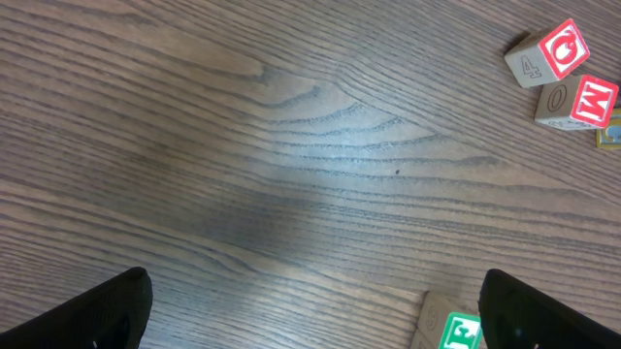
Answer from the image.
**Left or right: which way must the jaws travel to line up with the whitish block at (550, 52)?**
With respect to the fingers, the whitish block at (550, 52) is located on the right.

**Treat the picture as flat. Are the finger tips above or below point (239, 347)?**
In the picture, the finger tips are above point (239, 347).

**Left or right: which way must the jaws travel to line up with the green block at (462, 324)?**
With respect to the fingers, the green block at (462, 324) is located on the right.

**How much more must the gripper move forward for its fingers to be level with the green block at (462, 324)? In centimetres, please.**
The approach depth from the fingertips to the green block at (462, 324) is about 7.7 centimetres.

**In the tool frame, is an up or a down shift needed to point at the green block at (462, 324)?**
In the gripper frame, the vertical direction toward the green block at (462, 324) is down.

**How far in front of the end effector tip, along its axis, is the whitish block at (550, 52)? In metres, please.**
Along the gripper's pointing direction, the whitish block at (550, 52) lies ahead of the fingertips by 0.150 metres.

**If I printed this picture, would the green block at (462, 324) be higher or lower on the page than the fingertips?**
In the picture, the green block at (462, 324) appears lower than the fingertips.

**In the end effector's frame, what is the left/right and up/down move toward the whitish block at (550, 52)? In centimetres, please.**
The sideways and vertical offset from the gripper's axis to the whitish block at (550, 52) is 15.8 centimetres right and 5.5 centimetres up.

